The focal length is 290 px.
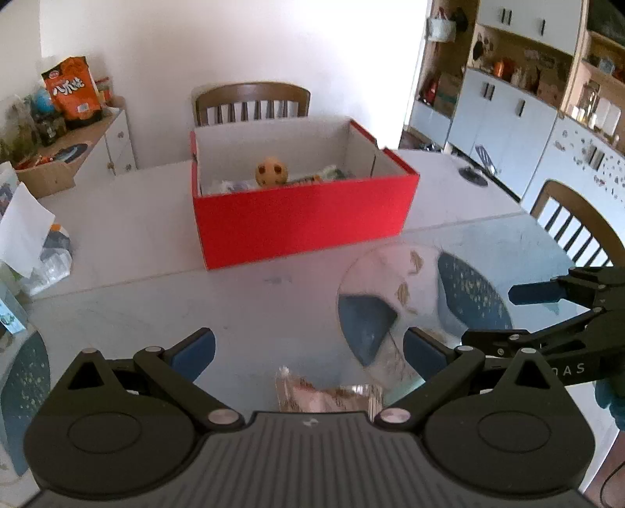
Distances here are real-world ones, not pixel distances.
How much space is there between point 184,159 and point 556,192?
1453mm

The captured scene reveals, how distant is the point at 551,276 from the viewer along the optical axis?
0.398 metres

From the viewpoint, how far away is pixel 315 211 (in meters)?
0.332

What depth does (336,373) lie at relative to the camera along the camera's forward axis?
270mm

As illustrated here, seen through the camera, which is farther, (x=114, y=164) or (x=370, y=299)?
(x=114, y=164)

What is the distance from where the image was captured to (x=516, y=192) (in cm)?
186.0

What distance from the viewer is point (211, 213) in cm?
28.5

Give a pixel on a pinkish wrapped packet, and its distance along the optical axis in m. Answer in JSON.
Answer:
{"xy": [324, 395], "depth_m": 0.224}

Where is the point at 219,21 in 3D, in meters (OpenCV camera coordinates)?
(-0.330, -0.872, 0.764)

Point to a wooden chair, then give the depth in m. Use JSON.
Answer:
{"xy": [252, 92], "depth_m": 0.996}

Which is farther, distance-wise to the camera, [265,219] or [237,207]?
[265,219]

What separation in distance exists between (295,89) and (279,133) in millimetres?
715

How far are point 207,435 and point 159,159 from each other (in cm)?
128.9

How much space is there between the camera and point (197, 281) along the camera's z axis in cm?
33.4

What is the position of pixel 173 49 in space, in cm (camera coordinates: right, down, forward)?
(-50.2, -77.7, 78.0)

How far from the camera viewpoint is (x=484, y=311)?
33.7 cm

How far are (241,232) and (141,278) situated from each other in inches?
5.79

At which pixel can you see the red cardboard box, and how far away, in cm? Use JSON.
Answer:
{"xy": [305, 218], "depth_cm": 33.6}

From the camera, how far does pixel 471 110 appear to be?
2.028 meters

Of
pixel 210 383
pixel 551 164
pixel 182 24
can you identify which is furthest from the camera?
pixel 551 164
